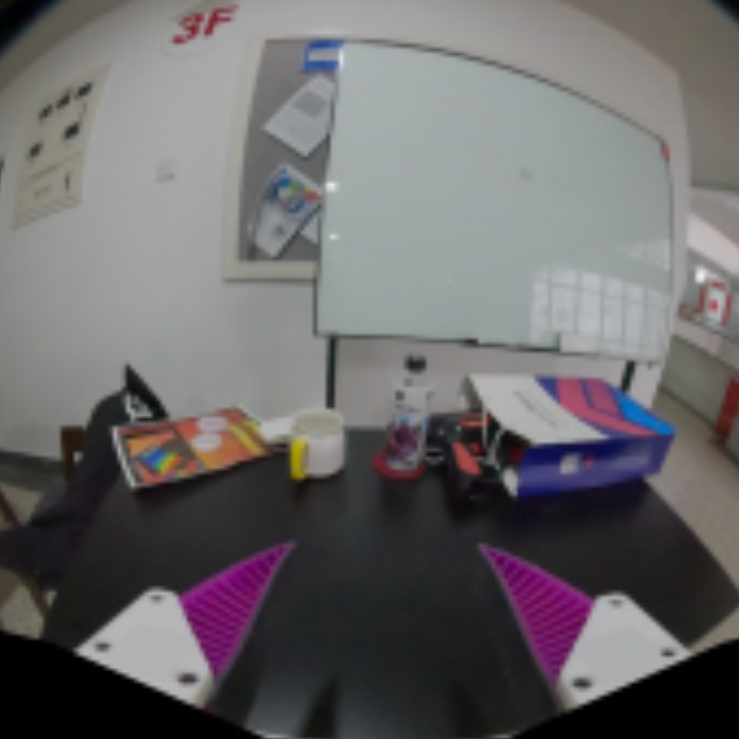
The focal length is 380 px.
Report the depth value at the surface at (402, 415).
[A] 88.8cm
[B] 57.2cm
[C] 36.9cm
B
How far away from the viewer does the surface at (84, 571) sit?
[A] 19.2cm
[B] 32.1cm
B
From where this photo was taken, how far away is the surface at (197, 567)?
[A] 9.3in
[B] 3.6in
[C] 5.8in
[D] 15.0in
D
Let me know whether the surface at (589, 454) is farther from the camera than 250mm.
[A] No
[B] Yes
B
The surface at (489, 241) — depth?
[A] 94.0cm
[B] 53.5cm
A
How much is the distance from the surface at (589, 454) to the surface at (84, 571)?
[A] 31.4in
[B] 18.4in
A
